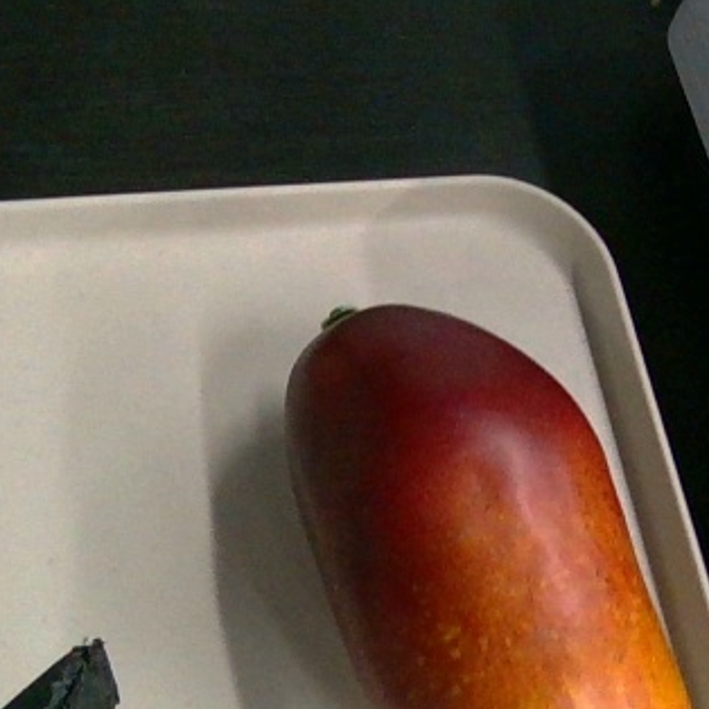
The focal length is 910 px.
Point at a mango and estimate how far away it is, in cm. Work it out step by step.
Pixel: (488, 574)
Opposite edges: (342, 633), (628, 534)
Apparent size = √((628 − 342)² + (633 − 534)²) = 303 px
Actual size ≈ 5.5 cm
Depth = focal length × actual size ÷ apparent size = 910 × 5.5 ÷ 303 = 16.5 cm
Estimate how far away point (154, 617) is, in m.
0.202
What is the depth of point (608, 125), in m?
0.273
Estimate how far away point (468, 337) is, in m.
0.178
